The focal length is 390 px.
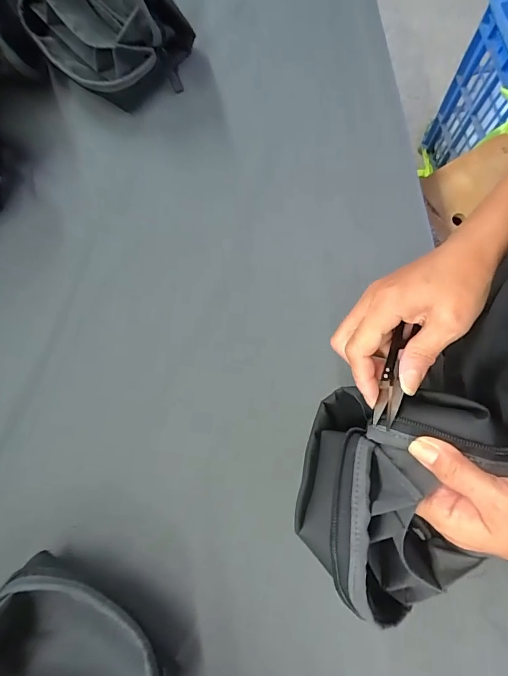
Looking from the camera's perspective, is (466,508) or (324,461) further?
(324,461)

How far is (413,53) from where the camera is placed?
1269mm

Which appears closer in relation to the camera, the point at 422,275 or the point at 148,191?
the point at 422,275

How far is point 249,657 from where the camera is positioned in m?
0.38

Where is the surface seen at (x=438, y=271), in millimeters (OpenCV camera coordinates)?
(114, -42, 231)

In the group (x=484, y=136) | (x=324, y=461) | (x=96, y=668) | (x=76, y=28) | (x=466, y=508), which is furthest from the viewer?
(x=484, y=136)

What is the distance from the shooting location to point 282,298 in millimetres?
535

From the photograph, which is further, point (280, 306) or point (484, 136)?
point (484, 136)

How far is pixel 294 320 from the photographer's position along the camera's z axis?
54.1cm

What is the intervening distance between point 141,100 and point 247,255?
0.738ft

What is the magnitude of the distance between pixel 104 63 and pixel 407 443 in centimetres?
50.0

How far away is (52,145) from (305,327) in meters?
0.39

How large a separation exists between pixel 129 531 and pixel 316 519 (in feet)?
0.85

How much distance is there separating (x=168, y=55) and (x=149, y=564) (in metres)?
0.56

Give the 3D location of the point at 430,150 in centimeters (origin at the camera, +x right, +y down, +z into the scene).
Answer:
(59.2, -63.0, 123.1)

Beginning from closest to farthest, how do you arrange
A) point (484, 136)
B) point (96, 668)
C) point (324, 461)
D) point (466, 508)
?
point (466, 508) → point (324, 461) → point (96, 668) → point (484, 136)

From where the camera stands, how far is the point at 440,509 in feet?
0.74

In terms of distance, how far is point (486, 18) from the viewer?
0.77 metres

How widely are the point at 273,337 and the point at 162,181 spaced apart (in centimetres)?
24.4

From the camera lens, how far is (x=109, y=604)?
34.4 centimetres

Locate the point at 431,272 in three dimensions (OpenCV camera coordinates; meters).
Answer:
(0.110, -0.041, 0.231)

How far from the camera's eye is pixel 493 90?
0.84 m

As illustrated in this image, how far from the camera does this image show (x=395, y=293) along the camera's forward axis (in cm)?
23.3
